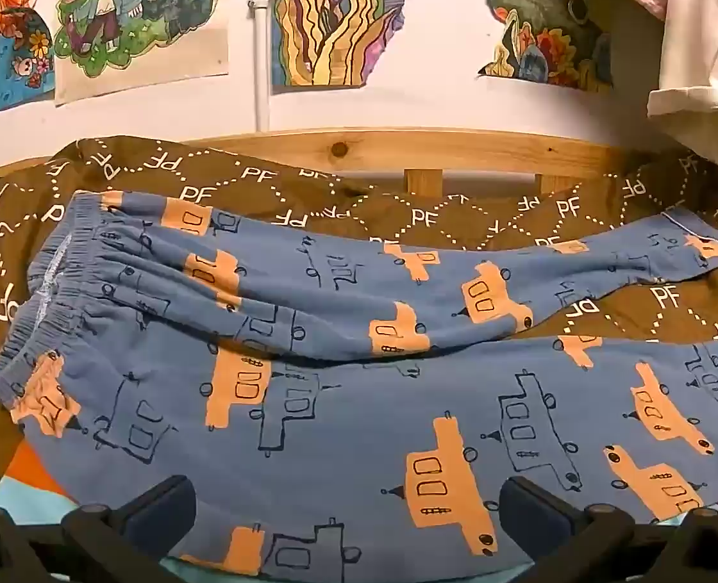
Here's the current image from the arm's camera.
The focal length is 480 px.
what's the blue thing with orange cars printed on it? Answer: it's a pair of pants with an elastic waistband.
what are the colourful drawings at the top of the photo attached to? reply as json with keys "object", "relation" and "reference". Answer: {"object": "colourful drawings", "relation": "on", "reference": "white wall"}
What is the depth value of the brown bedspread at <343, 209> (inches)? Answer: 20.7 inches.
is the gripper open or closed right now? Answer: it's open
From this vantage point, how far off is the pants at <343, 382> (inches)? Answer: 11.7 inches.
